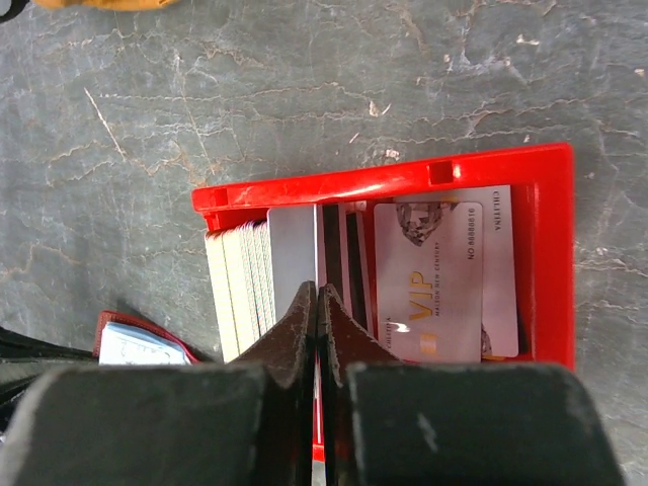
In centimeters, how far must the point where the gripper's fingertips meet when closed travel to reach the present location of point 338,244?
3.0

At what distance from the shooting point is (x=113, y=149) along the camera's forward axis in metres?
0.306

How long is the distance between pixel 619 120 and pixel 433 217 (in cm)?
8.5

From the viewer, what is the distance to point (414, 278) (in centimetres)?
17.7

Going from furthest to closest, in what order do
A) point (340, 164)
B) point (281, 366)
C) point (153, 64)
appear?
point (153, 64) → point (340, 164) → point (281, 366)

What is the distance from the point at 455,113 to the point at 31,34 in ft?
1.153

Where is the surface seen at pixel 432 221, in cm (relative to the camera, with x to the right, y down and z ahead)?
(4.8, -1.0, 17.1)

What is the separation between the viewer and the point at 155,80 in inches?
10.77

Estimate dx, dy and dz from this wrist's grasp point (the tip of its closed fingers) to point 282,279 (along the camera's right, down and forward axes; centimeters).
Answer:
(-1.5, -0.2, 2.9)

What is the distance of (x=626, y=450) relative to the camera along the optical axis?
0.603 feet

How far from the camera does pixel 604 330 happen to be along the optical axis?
0.585ft

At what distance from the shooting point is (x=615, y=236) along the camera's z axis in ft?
0.558

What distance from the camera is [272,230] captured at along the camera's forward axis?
17.6 centimetres

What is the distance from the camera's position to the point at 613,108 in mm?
163

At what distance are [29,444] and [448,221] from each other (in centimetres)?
16.0

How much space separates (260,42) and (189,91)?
0.063m

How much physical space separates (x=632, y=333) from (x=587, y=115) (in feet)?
0.320

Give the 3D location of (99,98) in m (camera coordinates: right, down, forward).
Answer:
(-0.171, -0.112, 0.303)

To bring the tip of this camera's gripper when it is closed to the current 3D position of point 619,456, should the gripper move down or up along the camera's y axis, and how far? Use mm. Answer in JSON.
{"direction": "down", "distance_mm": 82}

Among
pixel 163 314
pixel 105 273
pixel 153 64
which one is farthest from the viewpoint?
pixel 105 273

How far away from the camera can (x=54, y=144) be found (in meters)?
0.340

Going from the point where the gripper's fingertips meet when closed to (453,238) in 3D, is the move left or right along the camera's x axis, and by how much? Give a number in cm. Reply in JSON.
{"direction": "right", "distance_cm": 5.8}

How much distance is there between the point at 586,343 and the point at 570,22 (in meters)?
0.141

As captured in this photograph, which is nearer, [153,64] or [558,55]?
[558,55]

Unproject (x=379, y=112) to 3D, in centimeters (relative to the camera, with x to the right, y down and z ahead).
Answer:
(3.0, -6.9, 20.7)

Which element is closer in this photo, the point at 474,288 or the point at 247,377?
the point at 247,377

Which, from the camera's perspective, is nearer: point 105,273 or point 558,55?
point 558,55
